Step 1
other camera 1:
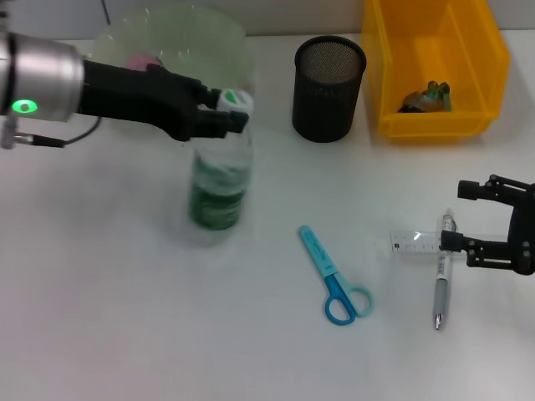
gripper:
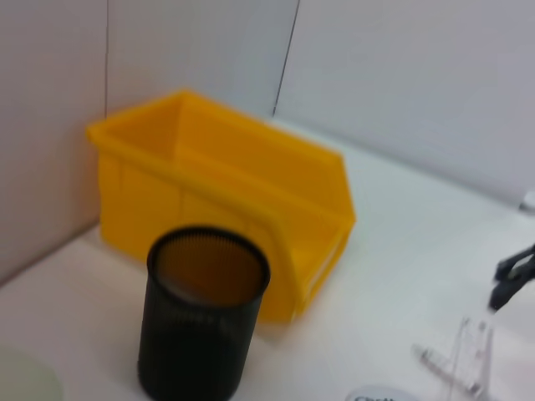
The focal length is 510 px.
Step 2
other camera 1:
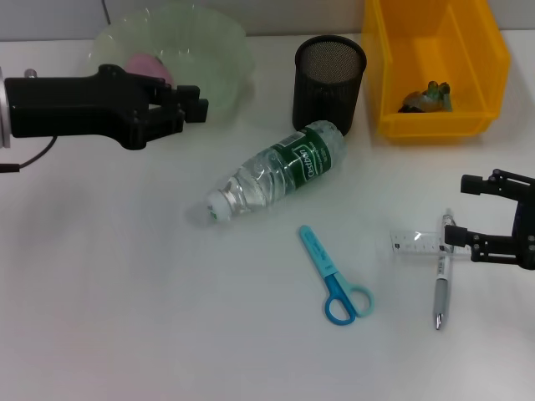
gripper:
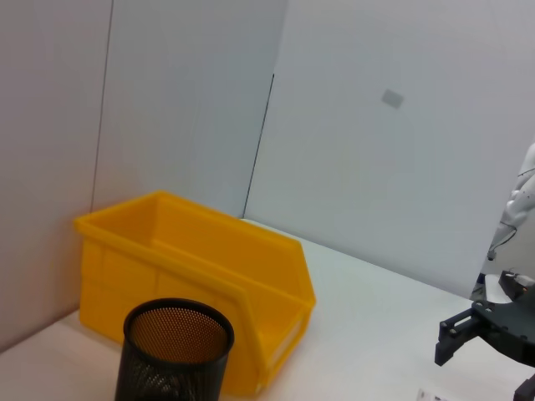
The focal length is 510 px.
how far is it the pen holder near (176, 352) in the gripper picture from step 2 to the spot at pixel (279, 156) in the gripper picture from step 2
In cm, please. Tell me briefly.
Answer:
Straight line: 49.4 cm.
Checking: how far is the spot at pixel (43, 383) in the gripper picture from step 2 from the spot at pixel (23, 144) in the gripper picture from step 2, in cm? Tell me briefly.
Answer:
Around 20.6 cm, point to point.
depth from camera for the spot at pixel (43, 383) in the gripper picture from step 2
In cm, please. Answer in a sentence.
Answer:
The spot at pixel (43, 383) in the gripper picture from step 2 sits about 44.5 cm away.
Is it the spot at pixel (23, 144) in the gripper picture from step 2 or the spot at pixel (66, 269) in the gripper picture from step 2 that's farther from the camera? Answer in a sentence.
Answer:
The spot at pixel (66, 269) in the gripper picture from step 2 sits farther back.
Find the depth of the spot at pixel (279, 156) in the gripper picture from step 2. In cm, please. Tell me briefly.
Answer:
Approximately 86.6 cm.
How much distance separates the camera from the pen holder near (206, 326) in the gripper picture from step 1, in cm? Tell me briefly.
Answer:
31.9 cm, roughly.
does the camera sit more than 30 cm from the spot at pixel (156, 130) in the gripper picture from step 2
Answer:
Yes
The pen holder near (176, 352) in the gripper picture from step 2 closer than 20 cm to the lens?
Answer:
No
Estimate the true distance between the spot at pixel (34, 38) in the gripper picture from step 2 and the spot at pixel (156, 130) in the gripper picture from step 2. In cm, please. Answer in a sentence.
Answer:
That's roughly 19.9 cm.
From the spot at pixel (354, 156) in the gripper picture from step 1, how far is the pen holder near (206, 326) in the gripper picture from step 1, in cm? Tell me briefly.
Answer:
~50.4 cm
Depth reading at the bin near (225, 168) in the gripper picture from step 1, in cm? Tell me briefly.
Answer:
Roughly 53.1 cm.
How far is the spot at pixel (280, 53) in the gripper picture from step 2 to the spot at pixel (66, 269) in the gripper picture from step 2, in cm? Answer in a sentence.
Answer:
It comes to 49.0 cm.
